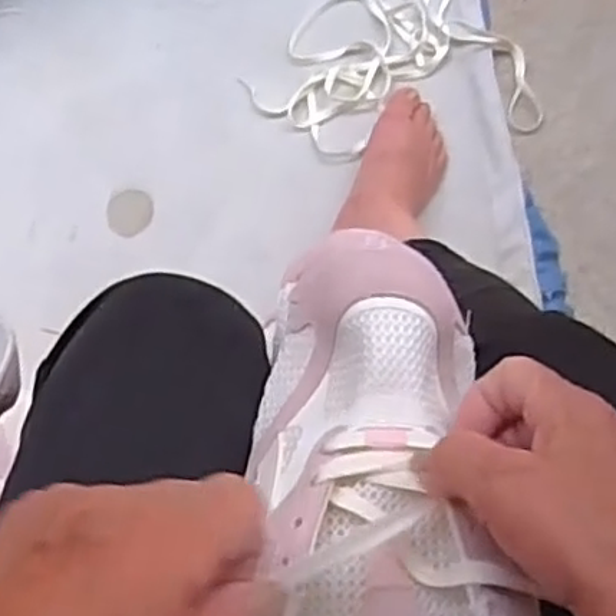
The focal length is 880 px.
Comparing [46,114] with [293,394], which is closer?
[293,394]

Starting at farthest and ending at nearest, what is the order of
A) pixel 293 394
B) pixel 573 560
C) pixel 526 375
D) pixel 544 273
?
pixel 544 273 → pixel 293 394 → pixel 526 375 → pixel 573 560

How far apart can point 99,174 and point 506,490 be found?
65.6cm

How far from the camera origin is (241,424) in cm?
39.9

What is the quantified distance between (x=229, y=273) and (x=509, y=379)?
51.0 cm

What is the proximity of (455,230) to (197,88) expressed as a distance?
296 millimetres

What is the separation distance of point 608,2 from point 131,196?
1.733ft

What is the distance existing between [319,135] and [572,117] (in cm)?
25.1

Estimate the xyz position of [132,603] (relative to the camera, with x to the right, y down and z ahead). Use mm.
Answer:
(-43, 72, 223)

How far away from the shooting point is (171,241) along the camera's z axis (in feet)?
2.76

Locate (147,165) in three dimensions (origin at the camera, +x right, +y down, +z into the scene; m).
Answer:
(-0.159, -0.141, 0.863)

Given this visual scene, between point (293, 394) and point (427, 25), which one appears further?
point (427, 25)

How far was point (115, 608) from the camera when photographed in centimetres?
22.1

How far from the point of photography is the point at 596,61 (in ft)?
2.85

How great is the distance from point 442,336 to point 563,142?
0.54 meters

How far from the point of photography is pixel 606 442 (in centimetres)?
30.3

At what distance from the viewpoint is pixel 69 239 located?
851 mm

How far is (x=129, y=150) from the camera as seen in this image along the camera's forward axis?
86.7 centimetres

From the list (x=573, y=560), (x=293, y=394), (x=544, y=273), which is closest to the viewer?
(x=573, y=560)

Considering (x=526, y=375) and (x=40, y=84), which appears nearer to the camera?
(x=526, y=375)

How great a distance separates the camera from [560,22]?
0.89 m

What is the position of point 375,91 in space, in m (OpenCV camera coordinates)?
(0.068, -0.219, 0.871)

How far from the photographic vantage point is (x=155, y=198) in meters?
0.85
